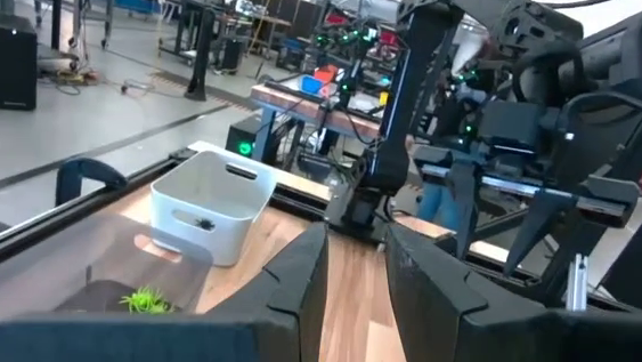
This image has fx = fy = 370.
[INFO] real distance the spot at pixel [171, 207] to the spot at pixel [121, 310]: 5.2 in.
[INFO] the spot at pixel [121, 310] camera depth: 15.3 in.
[INFO] the spot at pixel [21, 128] depth: 102.8 in.
[INFO] the spot at pixel [314, 198] distance to camera: 29.5 in.
[INFO] the spot at pixel [171, 207] distance from viewpoint: 18.6 in.
